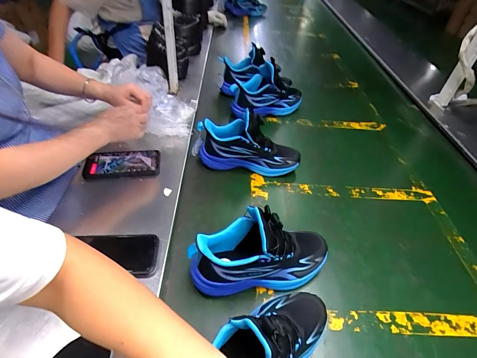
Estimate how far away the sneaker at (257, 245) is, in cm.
47.1
